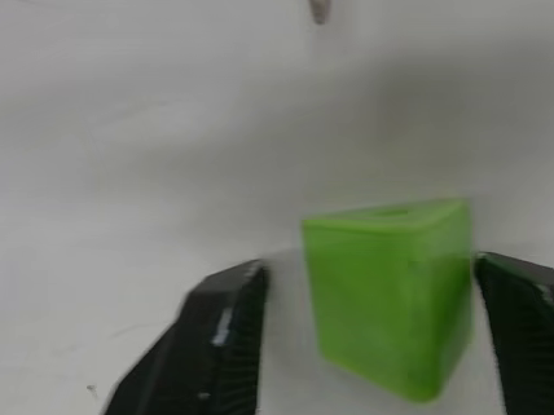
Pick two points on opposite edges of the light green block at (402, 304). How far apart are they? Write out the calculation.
Actual size ≈ 3.0 cm
Endpoints: (315, 315), (469, 296)
Apparent size = √((469 - 315)² + (315 - 296)²) = 155 px
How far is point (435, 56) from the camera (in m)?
0.09
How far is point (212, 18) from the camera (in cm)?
9.1
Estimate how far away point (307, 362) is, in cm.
9.7
